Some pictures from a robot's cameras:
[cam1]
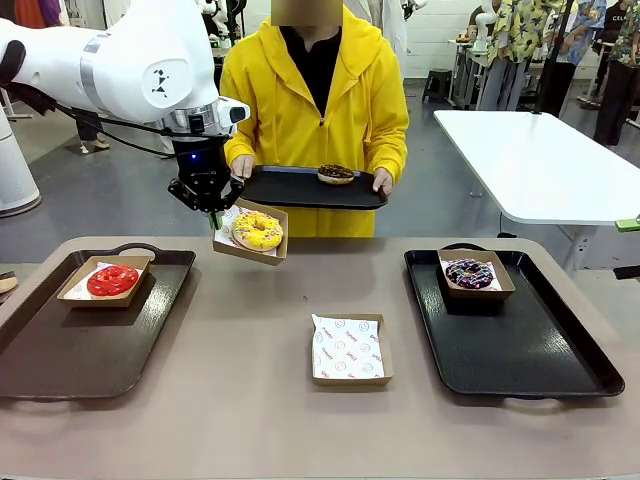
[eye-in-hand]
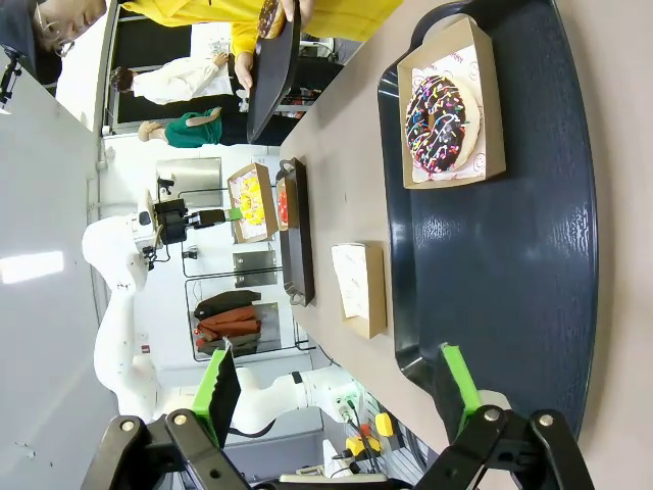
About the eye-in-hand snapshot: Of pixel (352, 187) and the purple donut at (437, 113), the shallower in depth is the purple donut at (437, 113).
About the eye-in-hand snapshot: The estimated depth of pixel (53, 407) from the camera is seven feet.
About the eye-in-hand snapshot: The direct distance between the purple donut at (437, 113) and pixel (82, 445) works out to twelve feet.
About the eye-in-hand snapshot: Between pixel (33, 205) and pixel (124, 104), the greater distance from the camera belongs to pixel (124, 104).
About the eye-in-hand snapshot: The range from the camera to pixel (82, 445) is eight feet.
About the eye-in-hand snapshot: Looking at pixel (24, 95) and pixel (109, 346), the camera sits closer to pixel (109, 346).
